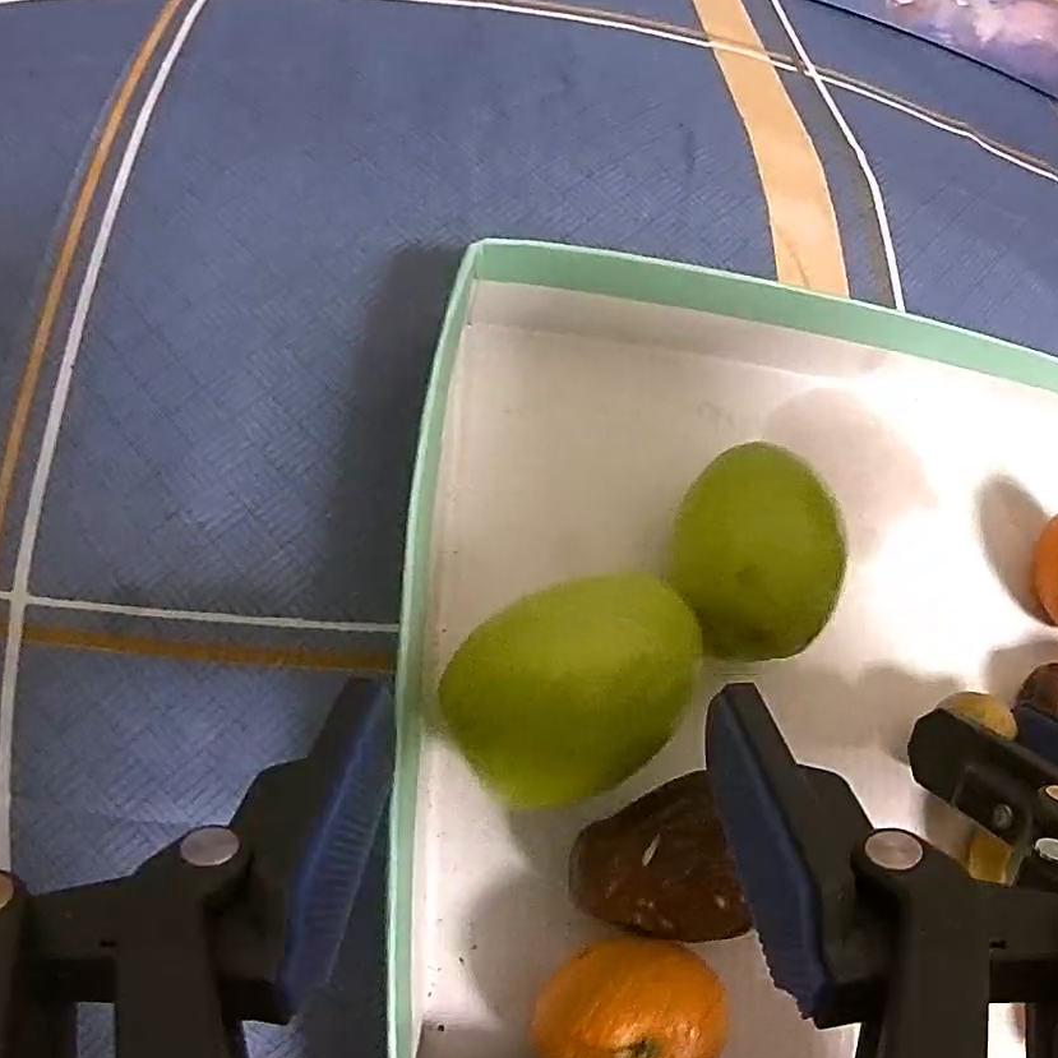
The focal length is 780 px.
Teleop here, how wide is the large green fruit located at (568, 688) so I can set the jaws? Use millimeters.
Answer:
48 mm wide.
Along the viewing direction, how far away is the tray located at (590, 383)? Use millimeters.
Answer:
Roughly 192 mm from the viewpoint.
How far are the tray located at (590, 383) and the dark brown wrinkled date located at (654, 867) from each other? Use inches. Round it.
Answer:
I get 4 in.
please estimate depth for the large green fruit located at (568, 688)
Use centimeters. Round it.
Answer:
13 cm, roughly.
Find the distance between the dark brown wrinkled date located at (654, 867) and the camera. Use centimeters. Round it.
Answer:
It's roughly 13 cm from the lens.
